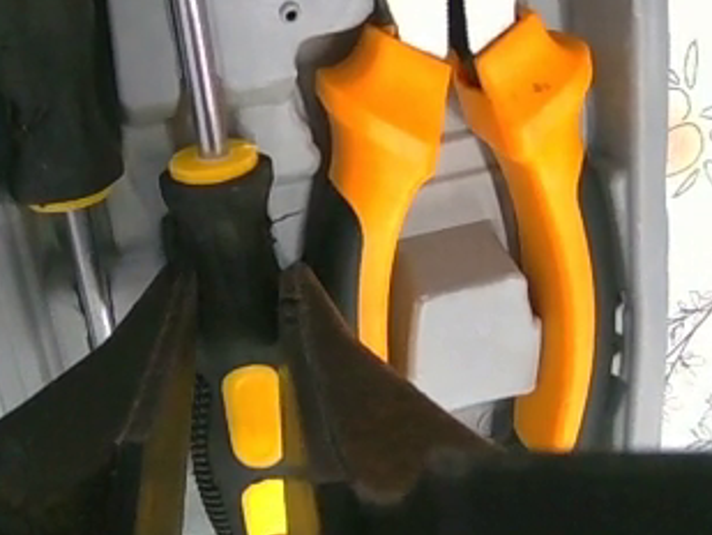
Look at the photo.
Q1. Between the point at (x=567, y=121) and the point at (x=24, y=296), what's the distance? (Unit: cm) Reply in plain English.
A1. Straight-line distance, the point at (x=567, y=121) to the point at (x=24, y=296): 9.0 centimetres.

Q2. Which object has the greater depth, the point at (x=61, y=5) or the point at (x=567, y=121)? Use a full sentence.
A2. Ranking the point at (x=61, y=5) and the point at (x=567, y=121) by depth, the farther comes out as the point at (x=567, y=121).

Q3. is the point at (x=33, y=471) more distant from the lens than the point at (x=521, y=402)
(yes/no)
A3. no

